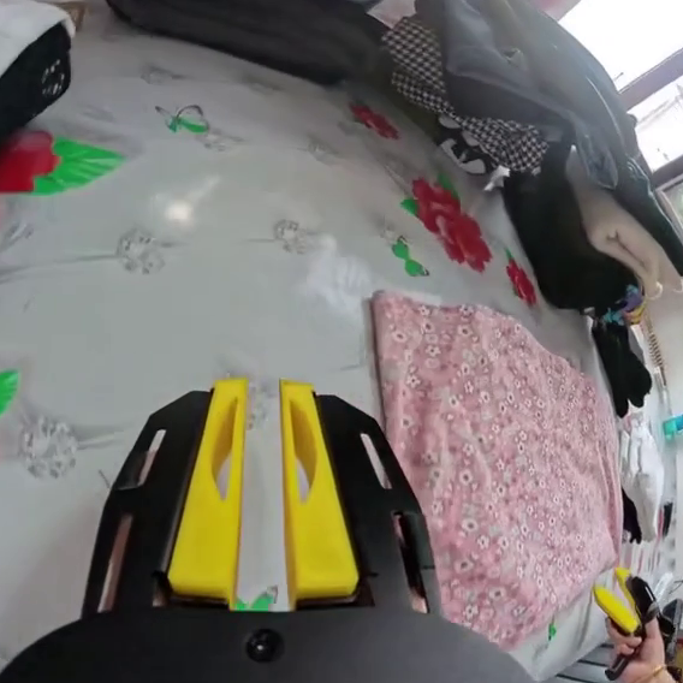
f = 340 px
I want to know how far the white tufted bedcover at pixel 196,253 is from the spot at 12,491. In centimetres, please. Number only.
19.0

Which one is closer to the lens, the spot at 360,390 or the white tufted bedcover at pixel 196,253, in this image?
white tufted bedcover at pixel 196,253

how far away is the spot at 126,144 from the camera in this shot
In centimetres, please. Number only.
21.3

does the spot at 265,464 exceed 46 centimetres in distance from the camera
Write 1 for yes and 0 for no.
0

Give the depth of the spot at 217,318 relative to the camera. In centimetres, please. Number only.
21.0

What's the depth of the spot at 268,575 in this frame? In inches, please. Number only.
6.7

